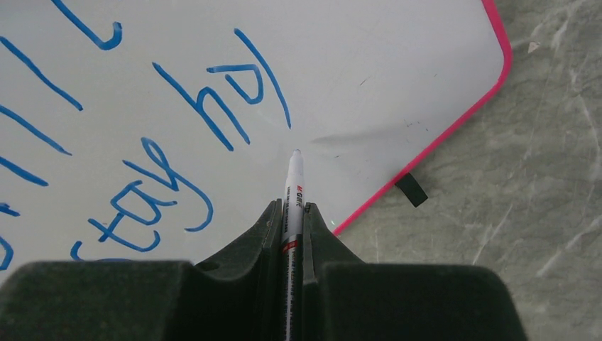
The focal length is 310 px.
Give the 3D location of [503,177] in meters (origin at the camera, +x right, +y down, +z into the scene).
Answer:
(0.159, 0.007, 0.246)

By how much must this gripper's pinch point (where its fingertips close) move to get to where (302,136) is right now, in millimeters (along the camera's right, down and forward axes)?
(3, -40, 52)

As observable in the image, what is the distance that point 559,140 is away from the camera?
236mm

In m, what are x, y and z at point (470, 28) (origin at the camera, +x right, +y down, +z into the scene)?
(0.103, -0.088, 0.191)

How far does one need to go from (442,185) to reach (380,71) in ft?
0.40

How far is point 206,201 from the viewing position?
207 millimetres

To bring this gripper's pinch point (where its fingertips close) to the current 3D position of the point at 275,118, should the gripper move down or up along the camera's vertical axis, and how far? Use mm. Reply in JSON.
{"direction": "up", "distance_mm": 50}

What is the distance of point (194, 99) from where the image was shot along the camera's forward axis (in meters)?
0.17

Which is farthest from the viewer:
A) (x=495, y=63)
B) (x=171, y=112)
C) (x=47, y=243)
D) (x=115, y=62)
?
(x=495, y=63)

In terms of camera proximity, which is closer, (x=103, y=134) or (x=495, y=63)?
(x=103, y=134)

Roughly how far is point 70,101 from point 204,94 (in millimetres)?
63

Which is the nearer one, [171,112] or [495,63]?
[171,112]

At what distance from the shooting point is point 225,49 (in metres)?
0.16

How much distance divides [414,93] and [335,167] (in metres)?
0.07

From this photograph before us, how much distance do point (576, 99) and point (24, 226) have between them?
0.39m

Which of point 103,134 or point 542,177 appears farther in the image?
point 542,177

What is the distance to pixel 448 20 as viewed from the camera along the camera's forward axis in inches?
7.25

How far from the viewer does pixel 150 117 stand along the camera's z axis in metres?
0.17

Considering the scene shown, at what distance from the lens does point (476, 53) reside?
20.3 centimetres

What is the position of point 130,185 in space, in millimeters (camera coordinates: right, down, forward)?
(-106, 10, 184)

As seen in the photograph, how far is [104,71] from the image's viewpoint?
0.483ft

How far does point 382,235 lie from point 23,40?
10.32 inches

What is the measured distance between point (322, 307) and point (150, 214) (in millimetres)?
198

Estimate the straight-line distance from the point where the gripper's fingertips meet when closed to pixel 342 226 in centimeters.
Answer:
12.2

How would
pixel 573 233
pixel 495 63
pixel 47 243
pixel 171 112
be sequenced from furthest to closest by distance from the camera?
1. pixel 573 233
2. pixel 495 63
3. pixel 47 243
4. pixel 171 112

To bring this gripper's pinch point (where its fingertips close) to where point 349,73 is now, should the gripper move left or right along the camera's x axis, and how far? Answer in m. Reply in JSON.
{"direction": "right", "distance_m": 0.032}

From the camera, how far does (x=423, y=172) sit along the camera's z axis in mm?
262
